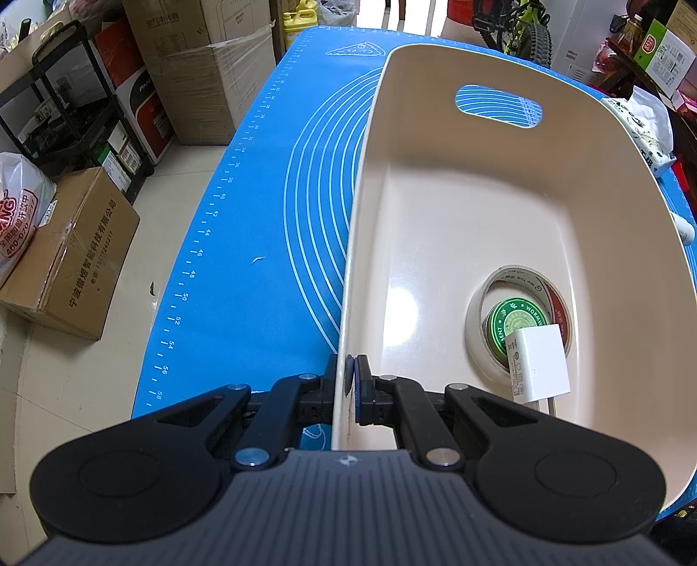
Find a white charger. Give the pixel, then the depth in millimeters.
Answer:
(540, 366), 168 millimeters

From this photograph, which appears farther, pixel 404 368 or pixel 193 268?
pixel 193 268

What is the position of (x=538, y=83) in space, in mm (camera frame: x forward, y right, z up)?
(195, 156, 164)

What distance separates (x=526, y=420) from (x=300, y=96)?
15.18 inches

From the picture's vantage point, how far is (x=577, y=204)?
0.24 metres

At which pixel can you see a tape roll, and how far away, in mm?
(475, 332), 205 mm

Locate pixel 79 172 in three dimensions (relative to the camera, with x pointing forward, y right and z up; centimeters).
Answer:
(62.0, -73.0, 30.4)

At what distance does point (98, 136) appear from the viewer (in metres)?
0.64

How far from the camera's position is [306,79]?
14.00 inches

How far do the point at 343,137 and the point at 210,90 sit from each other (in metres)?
0.70

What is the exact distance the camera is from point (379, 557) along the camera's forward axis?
0.114ft

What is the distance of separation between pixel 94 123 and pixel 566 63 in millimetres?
1777

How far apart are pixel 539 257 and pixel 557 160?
0.10m

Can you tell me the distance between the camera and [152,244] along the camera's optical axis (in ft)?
2.59

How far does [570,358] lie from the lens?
0.21m

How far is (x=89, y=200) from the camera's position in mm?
591

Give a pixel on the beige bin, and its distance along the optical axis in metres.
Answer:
[479, 209], 0.267 metres

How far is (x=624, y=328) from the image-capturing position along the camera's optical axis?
0.17 meters

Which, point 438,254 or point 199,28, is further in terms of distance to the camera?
point 199,28

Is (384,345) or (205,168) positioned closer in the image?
(384,345)
